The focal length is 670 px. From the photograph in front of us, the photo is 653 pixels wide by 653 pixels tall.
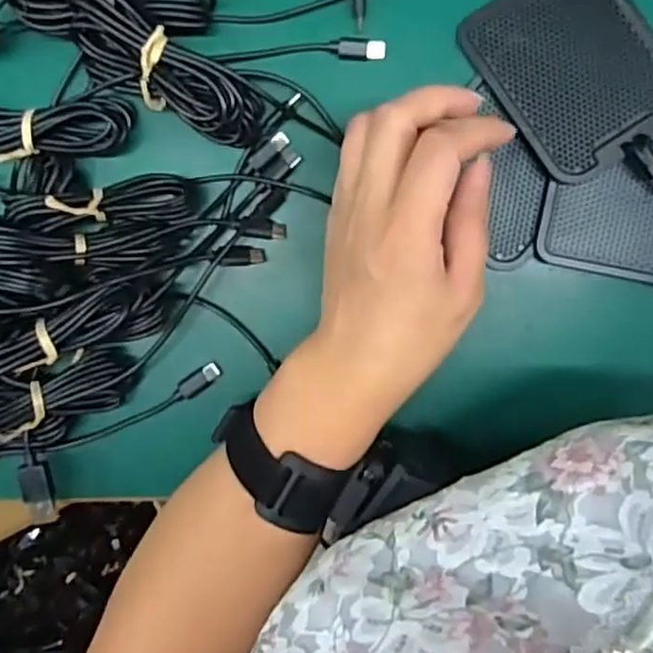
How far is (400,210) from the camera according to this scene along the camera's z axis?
259 mm

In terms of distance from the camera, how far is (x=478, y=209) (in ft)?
0.93

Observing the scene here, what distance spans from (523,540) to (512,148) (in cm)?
18.5

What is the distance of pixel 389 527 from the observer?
11.17 inches

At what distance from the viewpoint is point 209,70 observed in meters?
0.30

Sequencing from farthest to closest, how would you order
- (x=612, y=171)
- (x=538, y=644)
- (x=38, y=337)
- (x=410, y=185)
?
(x=612, y=171), (x=38, y=337), (x=410, y=185), (x=538, y=644)

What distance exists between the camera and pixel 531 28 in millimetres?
327

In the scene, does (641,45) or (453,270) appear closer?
(453,270)

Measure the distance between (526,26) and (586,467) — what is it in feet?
0.70

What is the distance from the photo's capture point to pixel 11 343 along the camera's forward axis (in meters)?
0.29

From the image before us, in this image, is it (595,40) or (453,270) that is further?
(595,40)

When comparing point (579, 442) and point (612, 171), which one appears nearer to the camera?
point (579, 442)

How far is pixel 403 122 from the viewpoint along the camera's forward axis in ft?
0.88

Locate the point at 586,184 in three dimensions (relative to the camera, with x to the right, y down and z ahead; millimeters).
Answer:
(127, -72, 331)

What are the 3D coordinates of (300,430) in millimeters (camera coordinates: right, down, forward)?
(-12, 43, 298)

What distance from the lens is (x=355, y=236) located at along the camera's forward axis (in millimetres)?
273

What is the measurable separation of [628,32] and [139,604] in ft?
1.20

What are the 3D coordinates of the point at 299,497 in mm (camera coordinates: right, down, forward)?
(-13, 72, 302)

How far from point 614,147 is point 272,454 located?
0.718 ft

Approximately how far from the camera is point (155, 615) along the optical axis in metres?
0.33

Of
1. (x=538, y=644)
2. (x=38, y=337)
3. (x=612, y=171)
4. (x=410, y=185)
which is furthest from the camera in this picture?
(x=612, y=171)

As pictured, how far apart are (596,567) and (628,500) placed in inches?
0.98

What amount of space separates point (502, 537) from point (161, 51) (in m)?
0.25
